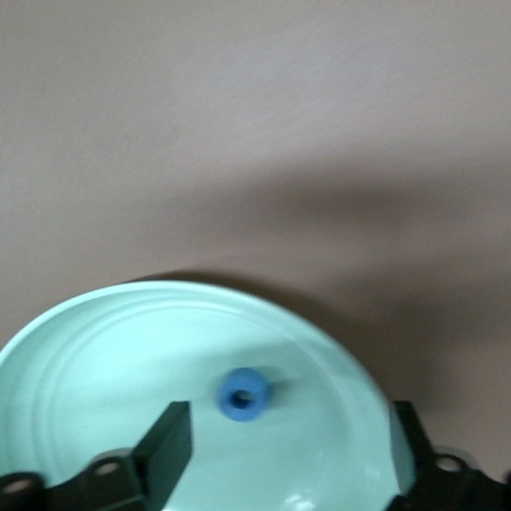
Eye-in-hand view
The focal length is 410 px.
<question>Q: how far are the fingertips from the green plate at [38, 361]?</question>
<answer>11.5cm</answer>
